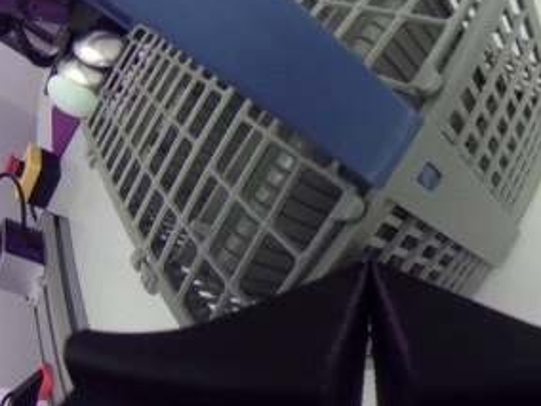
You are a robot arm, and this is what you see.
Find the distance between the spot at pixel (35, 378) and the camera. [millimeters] 377 millimeters.
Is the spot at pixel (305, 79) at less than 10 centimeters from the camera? Yes.
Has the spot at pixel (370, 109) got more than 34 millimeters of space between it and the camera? Yes.
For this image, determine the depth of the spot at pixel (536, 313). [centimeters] 15.8 centimeters.
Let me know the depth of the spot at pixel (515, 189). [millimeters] 147 millimeters.
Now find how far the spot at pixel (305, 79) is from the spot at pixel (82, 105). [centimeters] 21.8 centimeters.
